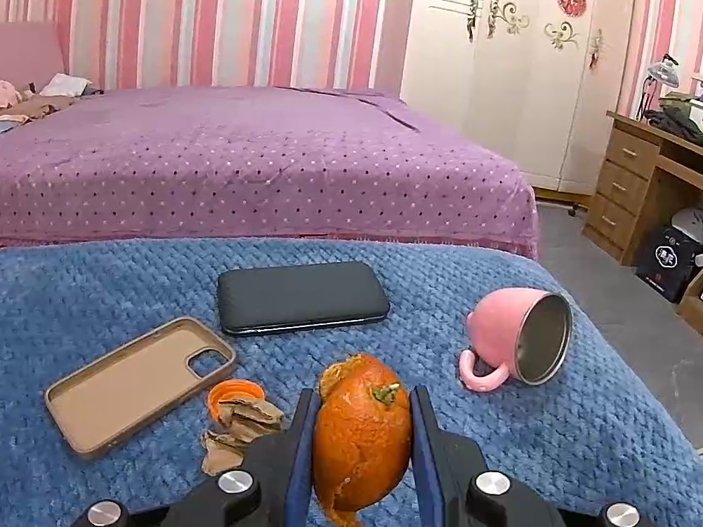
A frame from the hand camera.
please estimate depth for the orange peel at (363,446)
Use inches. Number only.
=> 3.7
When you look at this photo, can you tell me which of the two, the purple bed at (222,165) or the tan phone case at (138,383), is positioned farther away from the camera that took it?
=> purple bed
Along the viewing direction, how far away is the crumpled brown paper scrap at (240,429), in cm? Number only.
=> 24.4
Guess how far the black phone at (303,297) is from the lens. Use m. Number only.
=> 0.391
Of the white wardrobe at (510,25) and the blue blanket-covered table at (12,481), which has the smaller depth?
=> blue blanket-covered table
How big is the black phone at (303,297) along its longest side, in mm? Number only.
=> 157
